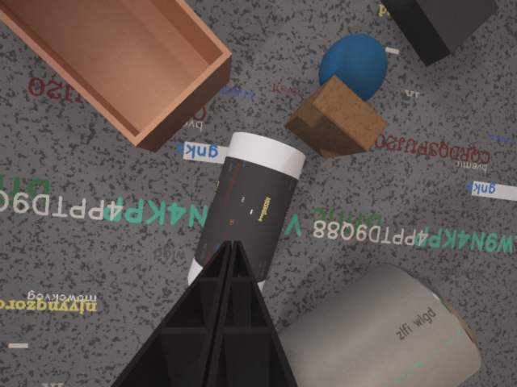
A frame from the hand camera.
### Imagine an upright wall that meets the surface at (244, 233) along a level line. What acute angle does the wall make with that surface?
85°

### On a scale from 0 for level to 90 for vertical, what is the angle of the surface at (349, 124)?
0°

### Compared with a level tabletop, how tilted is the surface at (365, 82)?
38°

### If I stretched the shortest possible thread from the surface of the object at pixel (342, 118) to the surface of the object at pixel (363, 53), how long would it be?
1.0 centimetres

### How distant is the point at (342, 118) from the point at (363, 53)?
4.7 centimetres

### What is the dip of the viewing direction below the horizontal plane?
80°

